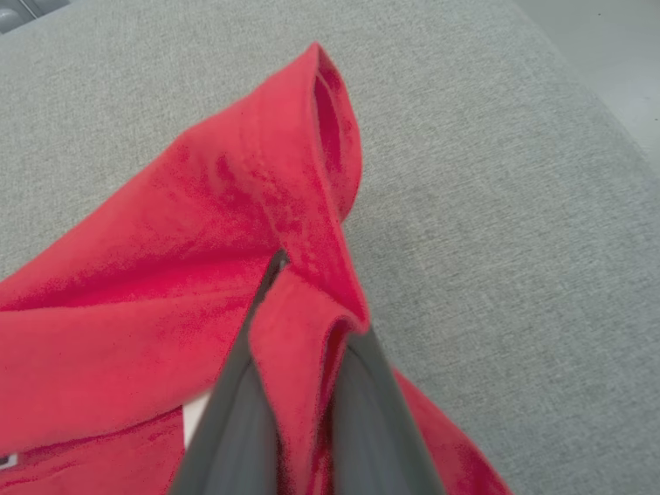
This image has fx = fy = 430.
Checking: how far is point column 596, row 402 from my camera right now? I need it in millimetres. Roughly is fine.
170 mm.
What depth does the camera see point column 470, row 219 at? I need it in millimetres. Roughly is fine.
201 mm.
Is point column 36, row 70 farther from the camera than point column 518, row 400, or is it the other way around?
Point column 36, row 70.
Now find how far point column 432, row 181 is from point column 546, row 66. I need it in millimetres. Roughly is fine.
96 mm.
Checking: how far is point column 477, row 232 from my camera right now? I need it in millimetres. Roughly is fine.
198 mm.
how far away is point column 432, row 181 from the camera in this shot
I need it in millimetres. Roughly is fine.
210 mm.
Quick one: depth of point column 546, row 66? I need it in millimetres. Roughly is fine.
233 mm.
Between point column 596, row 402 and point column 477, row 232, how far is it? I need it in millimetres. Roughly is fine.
78 mm.
